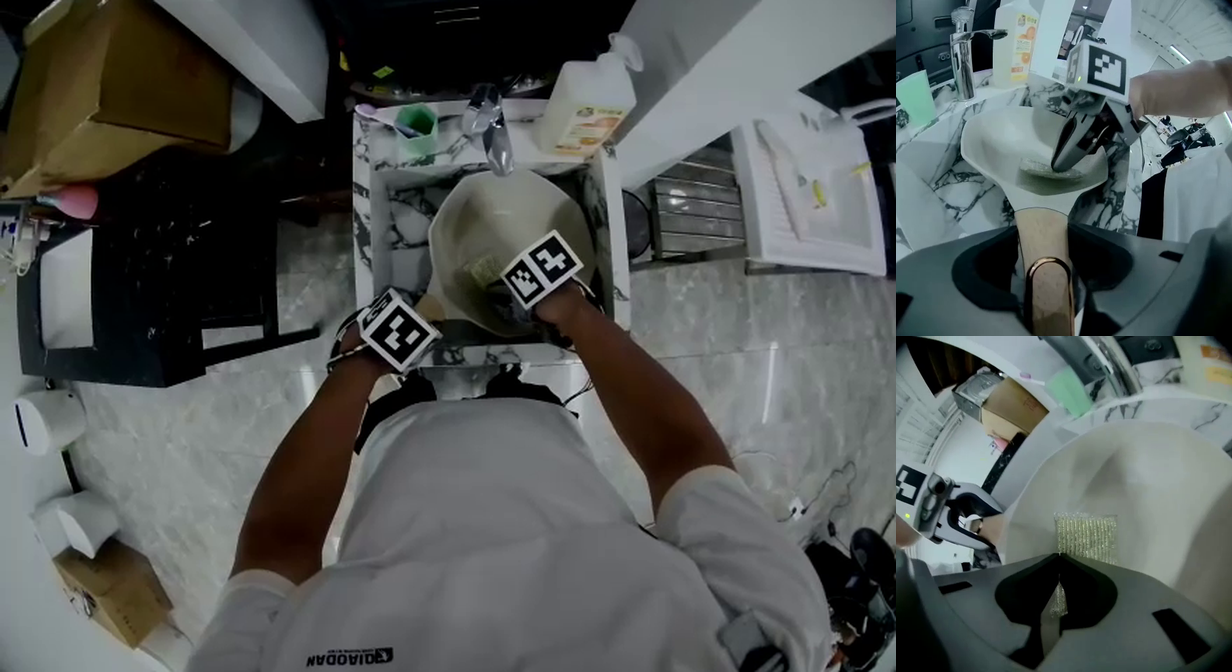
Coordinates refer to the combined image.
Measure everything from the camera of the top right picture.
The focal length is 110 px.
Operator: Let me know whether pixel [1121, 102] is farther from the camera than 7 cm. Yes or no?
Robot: yes
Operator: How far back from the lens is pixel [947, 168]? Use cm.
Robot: Maybe 18.9 cm.
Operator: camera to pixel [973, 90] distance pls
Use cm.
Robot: The camera is 18.0 cm from pixel [973, 90].
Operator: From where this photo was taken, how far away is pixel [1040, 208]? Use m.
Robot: Looks like 0.103 m.
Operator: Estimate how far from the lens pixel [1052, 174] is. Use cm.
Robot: Somewhere near 19.8 cm.
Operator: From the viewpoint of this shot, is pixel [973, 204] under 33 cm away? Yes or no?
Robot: yes
